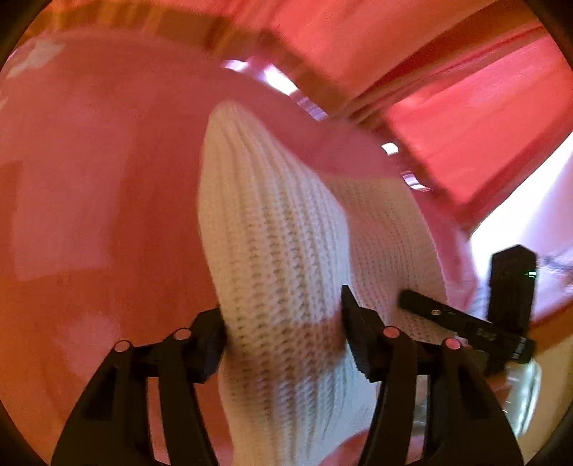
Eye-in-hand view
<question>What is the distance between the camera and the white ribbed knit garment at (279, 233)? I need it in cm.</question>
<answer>About 10.2 cm</answer>
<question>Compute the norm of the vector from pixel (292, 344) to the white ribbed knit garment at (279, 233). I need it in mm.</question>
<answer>About 51 mm</answer>
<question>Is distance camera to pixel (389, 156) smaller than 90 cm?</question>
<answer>Yes</answer>
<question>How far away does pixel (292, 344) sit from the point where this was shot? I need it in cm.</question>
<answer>About 8.9 cm</answer>
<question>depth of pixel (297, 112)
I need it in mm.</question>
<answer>About 313 mm</answer>
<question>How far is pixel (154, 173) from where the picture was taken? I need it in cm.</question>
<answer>About 14.2 cm</answer>
